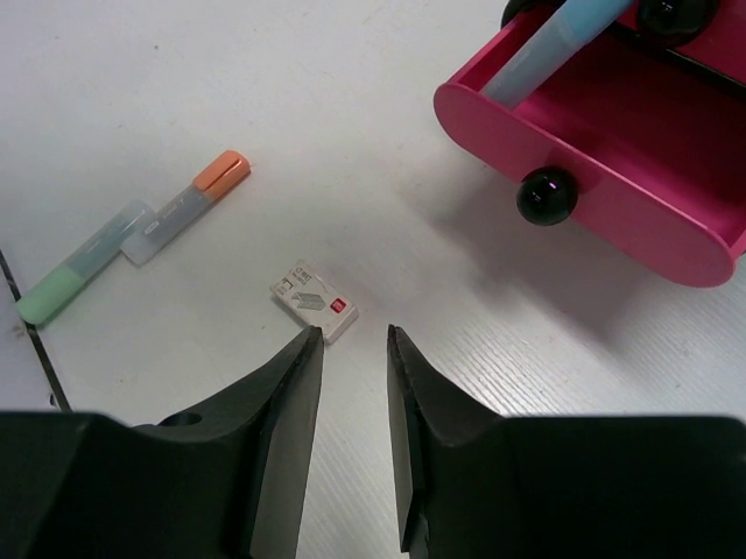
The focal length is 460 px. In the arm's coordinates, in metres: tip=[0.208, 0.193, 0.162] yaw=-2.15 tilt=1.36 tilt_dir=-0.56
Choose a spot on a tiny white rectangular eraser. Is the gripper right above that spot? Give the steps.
Tiny white rectangular eraser: at (312, 302)
Going straight down, the gripper lands at: (384, 423)
Offset right in the image ~ -0.046 m
Offset up in the image ~ 0.076 m
Image right, in the arm's axes = (cos(yaw), sin(yaw)) = (cos(-2.15), sin(-2.15)) = (-0.547, -0.837)
Image up, in the arm's axes = (-sin(yaw), cos(yaw)) = (0.837, -0.547)
Move = offset right * image right + offset up * image up = -0.046 * (-0.547, -0.837) + 0.076 * (0.837, -0.547) = (0.089, -0.003) m
Target = tip + move = (0.208, 0.193) + (0.089, -0.003) = (0.297, 0.190) m
Length of the move = sqrt(0.089**2 + (-0.003)**2) = 0.089 m
Lined up (within 0.02 m)? 0.089 >= 0.02, so no
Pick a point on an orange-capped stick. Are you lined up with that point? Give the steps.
Orange-capped stick: at (187, 204)
Going straight down, the gripper lands at: (384, 423)
Offset right in the image ~ -0.154 m
Offset up in the image ~ 0.168 m
Image right, in the arm's axes = (cos(yaw), sin(yaw)) = (cos(-2.15), sin(-2.15)) = (-0.547, -0.837)
Image up, in the arm's axes = (-sin(yaw), cos(yaw)) = (0.837, -0.547)
Move = offset right * image right + offset up * image up = -0.154 * (-0.547, -0.837) + 0.168 * (0.837, -0.547) = (0.225, 0.037) m
Target = tip + move = (0.208, 0.193) + (0.225, 0.037) = (0.433, 0.230) m
Length of the move = sqrt(0.225**2 + 0.037**2) = 0.228 m
Lined up (within 0.02 m)? 0.228 >= 0.02, so no
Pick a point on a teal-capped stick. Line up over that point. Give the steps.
Teal-capped stick: at (82, 268)
Going straight down, the gripper lands at: (384, 423)
Offset right in the image ~ -0.224 m
Offset up in the image ~ 0.113 m
Image right, in the arm's axes = (cos(yaw), sin(yaw)) = (cos(-2.15), sin(-2.15)) = (-0.547, -0.837)
Image up, in the arm's axes = (-sin(yaw), cos(yaw)) = (0.837, -0.547)
Move = offset right * image right + offset up * image up = -0.224 * (-0.547, -0.837) + 0.113 * (0.837, -0.547) = (0.217, 0.126) m
Target = tip + move = (0.208, 0.193) + (0.217, 0.126) = (0.425, 0.319) m
Length of the move = sqrt(0.217**2 + 0.126**2) = 0.251 m
Lined up to begin with (within 0.02 m)? 0.251 >= 0.02, so no
